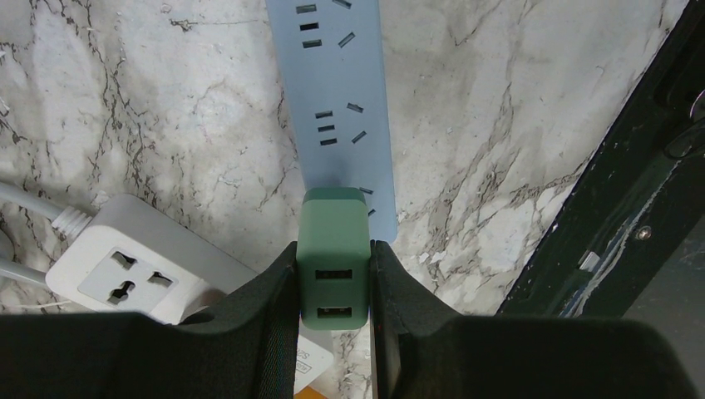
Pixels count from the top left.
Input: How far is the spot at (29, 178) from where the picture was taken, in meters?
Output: 0.174 m
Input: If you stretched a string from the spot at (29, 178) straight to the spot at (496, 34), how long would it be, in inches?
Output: 9.6 in
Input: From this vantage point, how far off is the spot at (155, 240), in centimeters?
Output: 17.6 cm
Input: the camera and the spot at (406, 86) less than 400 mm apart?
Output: yep
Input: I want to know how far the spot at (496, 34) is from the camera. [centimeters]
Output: 18.6 cm
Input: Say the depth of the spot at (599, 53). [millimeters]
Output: 201 mm
